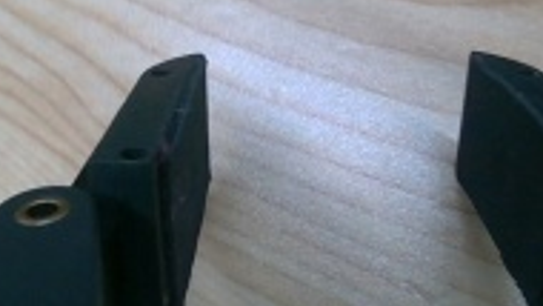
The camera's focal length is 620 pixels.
depth of the spot at pixel (315, 244)
Report lengths in mm.
approximately 107 millimeters

How much distance separates the camera from the spot at pixel (207, 47) (mm)?
approximately 125 millimeters

How far away from the viewer does the spot at pixel (290, 275) sit (mm)?
approximately 105 millimeters

Give me the depth of the spot at pixel (521, 30). Report lengths in mm.
approximately 119 millimeters

From this vantage point, how far off is the spot at pixel (347, 281) (mm)?
approximately 104 millimeters

The spot at pixel (444, 118) — depth (mm)?
approximately 113 millimeters

Find the real distance, not the image one, between the spot at pixel (444, 118) and the spot at pixel (207, 47). Report lengths in mm.
approximately 49 millimeters

How far away from the viewer does the spot at pixel (341, 218) sit (mm)?
approximately 108 millimeters

